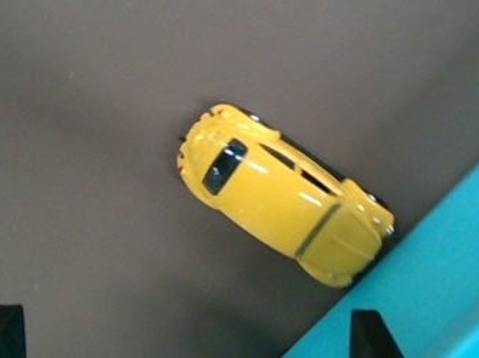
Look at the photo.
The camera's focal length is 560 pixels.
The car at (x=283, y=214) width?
4.5 cm.

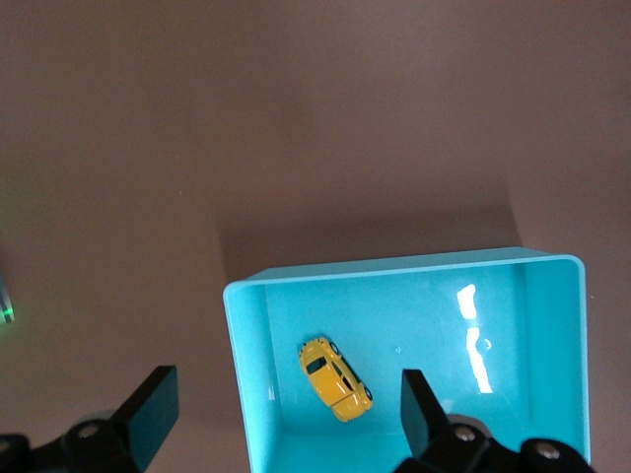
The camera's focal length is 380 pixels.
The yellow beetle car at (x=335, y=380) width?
4.9 cm.

